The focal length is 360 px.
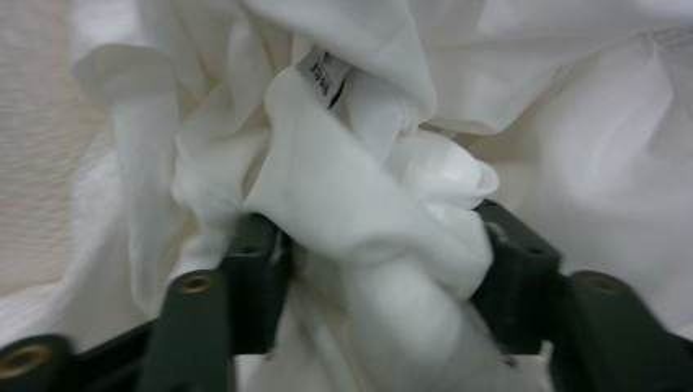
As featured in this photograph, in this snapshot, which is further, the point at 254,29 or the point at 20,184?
the point at 20,184

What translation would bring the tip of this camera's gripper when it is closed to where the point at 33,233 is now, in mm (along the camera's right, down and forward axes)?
(-142, 9, 35)

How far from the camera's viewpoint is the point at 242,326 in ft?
0.243

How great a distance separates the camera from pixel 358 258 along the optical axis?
0.076 m

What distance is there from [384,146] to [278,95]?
0.093ft

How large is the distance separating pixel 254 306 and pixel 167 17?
0.236ft

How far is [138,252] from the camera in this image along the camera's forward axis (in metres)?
0.097

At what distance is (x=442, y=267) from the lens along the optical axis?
0.078 m

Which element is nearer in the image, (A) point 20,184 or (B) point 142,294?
(B) point 142,294

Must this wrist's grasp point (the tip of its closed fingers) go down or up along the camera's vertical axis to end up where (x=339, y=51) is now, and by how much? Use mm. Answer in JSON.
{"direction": "up", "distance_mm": 40}

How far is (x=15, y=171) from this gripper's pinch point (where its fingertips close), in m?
0.163

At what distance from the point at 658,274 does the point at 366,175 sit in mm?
86

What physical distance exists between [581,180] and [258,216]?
0.286ft

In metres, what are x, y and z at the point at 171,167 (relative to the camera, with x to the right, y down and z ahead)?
(-0.048, -0.008, 0.097)

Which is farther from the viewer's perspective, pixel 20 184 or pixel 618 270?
pixel 20 184

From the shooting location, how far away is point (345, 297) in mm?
82

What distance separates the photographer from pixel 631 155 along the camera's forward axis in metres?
0.097

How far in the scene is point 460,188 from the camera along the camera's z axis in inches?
3.56

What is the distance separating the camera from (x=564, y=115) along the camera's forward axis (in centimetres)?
9.9

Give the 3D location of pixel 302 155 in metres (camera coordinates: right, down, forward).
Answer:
(-0.010, -0.009, 0.083)

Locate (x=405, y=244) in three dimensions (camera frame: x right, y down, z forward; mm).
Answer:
(13, 10, 76)

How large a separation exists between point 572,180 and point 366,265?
0.211 ft

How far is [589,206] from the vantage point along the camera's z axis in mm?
96

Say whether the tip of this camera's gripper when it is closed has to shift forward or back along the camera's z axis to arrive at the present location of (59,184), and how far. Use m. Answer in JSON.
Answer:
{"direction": "forward", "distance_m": 0.042}
